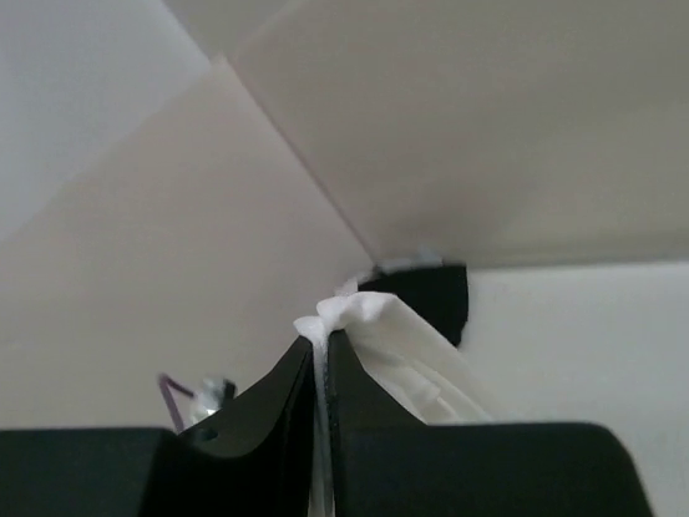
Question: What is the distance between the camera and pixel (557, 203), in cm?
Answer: Approximately 73.6 centimetres.

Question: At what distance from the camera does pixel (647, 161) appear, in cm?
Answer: Approximately 61.5 centimetres.

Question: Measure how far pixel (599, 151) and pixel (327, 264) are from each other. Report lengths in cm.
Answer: Approximately 58.7 centimetres.

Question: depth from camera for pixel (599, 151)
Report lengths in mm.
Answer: Approximately 640 millimetres.

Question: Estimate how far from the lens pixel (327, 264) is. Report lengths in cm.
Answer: Approximately 106.9 centimetres.

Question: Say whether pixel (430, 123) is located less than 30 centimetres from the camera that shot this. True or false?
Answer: False.

